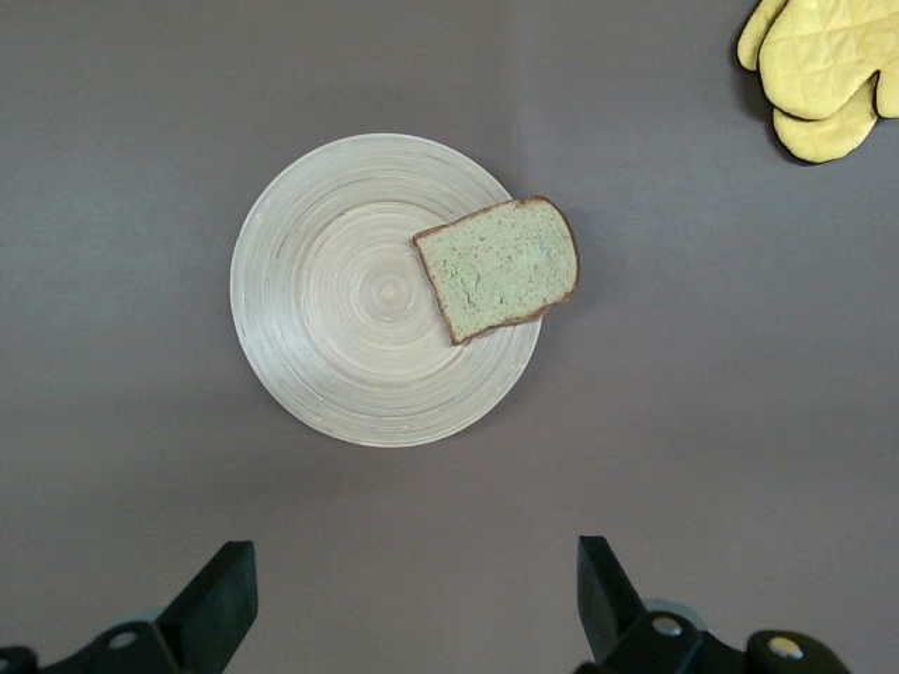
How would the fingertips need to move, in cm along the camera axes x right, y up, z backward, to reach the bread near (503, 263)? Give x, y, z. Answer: 5.7, 13.7, -34.6
